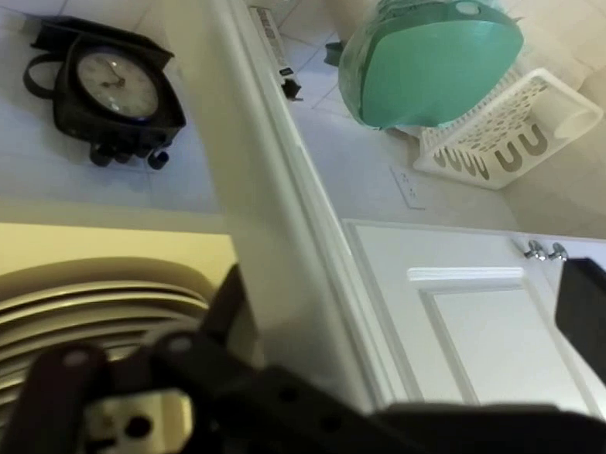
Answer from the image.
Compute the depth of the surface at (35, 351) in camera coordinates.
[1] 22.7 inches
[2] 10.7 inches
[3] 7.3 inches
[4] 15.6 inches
4
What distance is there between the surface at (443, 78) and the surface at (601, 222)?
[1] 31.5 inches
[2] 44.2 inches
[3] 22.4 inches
1
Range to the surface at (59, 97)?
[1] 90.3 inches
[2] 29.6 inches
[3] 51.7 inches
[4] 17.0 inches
2
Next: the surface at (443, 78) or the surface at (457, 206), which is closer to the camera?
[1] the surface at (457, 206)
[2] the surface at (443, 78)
2
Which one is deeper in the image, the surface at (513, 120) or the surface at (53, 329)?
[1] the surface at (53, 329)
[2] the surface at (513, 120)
2
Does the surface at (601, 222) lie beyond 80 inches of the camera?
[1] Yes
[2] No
2
